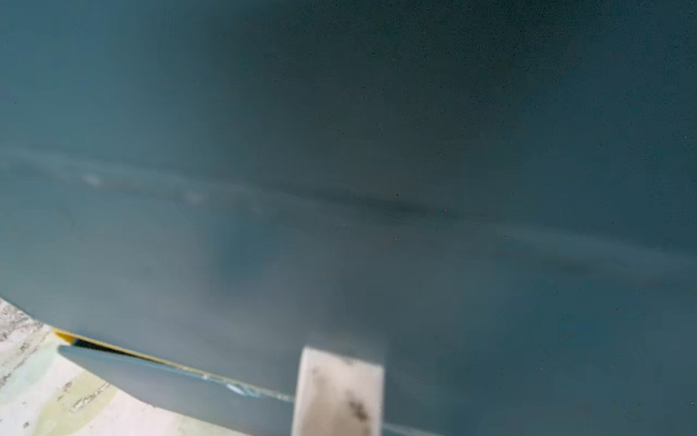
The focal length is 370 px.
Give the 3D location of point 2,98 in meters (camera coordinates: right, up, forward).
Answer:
(-0.039, 0.013, 0.037)

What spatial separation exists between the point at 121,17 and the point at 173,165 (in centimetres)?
1.4

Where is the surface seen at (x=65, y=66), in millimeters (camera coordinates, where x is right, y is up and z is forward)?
(-29, 14, 35)

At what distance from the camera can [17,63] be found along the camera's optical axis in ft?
0.113

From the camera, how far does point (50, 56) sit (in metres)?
0.034

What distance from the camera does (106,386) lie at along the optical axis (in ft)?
0.515

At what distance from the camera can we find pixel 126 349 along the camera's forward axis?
0.317 feet

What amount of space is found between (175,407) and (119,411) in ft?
0.117

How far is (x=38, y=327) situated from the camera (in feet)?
0.564

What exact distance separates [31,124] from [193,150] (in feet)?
0.065

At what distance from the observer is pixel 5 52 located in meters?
0.034

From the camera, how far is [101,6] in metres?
0.032

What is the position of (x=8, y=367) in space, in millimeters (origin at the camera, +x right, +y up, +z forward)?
(-179, -72, 157)

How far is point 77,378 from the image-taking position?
15.8 centimetres

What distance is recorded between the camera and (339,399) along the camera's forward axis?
6.1cm

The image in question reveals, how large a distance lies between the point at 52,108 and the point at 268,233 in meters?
0.028
